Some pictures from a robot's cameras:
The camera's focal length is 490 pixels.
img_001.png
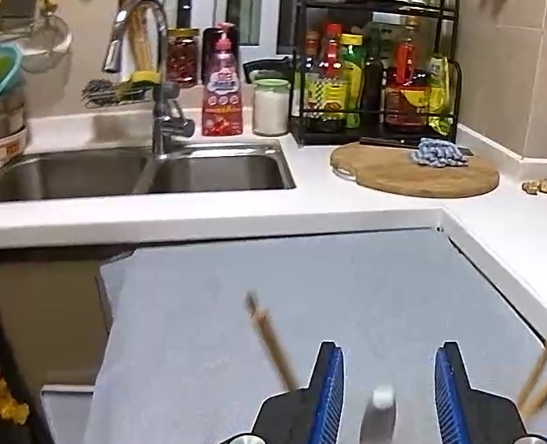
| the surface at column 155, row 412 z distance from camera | 18 inches. |
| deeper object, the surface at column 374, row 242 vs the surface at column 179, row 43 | The surface at column 179, row 43. |
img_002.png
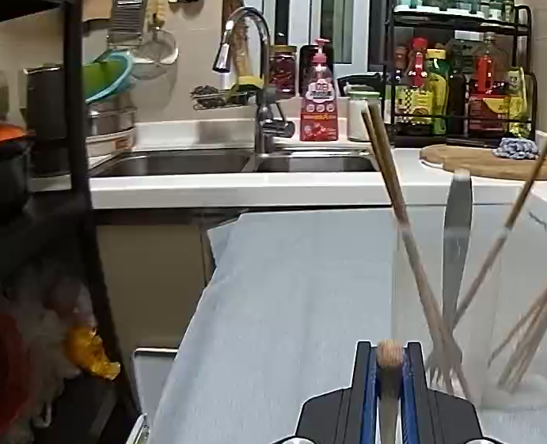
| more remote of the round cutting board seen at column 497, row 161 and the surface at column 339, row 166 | The surface at column 339, row 166. |
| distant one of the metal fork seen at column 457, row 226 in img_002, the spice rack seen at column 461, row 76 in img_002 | The spice rack. |
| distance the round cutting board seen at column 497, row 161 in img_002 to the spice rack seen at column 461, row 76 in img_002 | 15 inches. |
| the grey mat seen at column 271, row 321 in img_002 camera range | 20 inches. |
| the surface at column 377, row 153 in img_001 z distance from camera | 41 inches. |
